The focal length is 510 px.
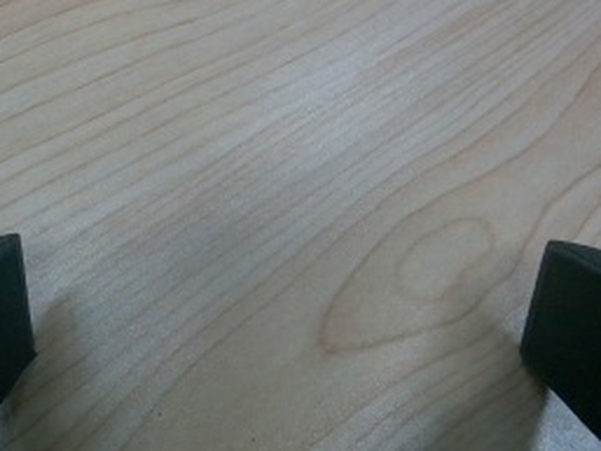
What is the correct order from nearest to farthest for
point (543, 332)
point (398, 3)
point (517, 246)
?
point (543, 332) < point (517, 246) < point (398, 3)

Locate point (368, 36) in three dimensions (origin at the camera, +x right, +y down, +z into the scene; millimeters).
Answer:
(17, -49, 136)

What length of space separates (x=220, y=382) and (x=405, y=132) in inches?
2.79

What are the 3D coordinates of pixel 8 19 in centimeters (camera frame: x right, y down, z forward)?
(-7.7, -5.4, 12.5)

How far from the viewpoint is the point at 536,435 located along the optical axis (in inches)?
3.78

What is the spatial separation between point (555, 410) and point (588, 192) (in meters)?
0.050

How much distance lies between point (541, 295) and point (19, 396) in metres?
0.092

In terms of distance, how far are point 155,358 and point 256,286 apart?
0.024 meters

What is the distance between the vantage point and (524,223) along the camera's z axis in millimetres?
116

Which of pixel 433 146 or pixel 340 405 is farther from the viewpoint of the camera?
pixel 433 146

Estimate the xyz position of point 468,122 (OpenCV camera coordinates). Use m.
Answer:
(0.039, -0.024, 0.126)

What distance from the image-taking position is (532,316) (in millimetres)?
94

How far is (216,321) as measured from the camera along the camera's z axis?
9.7 centimetres

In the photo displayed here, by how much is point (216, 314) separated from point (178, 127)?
1.80 inches

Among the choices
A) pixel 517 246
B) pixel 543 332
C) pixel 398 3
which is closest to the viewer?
pixel 543 332

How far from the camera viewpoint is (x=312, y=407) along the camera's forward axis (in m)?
0.092

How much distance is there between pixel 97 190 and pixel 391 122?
6.9 centimetres

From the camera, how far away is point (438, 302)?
105mm

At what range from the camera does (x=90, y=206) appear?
104 millimetres

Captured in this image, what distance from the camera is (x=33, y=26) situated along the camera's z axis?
0.409 feet

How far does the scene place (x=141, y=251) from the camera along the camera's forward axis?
101 mm

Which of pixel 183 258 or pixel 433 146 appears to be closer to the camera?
pixel 183 258

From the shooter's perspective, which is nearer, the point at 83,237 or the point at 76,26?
the point at 83,237
